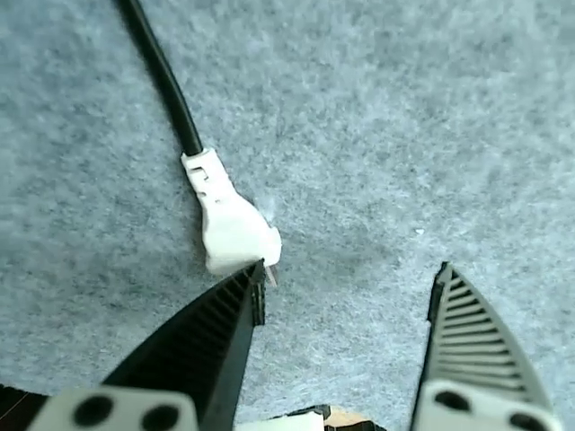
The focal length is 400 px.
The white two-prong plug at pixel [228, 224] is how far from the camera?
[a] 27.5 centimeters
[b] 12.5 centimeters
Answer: [b]
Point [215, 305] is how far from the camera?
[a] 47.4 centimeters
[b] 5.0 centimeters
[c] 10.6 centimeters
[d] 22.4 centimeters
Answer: [c]
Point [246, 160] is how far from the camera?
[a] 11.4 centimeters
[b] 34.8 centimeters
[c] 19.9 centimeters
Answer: [a]
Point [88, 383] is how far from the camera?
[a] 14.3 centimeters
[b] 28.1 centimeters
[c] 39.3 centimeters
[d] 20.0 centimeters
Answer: [d]
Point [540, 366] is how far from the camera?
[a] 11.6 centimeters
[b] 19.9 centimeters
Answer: [b]
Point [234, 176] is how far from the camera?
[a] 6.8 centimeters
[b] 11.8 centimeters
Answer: [b]
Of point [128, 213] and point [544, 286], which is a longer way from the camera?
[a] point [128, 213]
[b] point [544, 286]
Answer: [b]
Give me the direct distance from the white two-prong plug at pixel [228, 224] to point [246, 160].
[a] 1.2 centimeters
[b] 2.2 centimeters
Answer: [b]
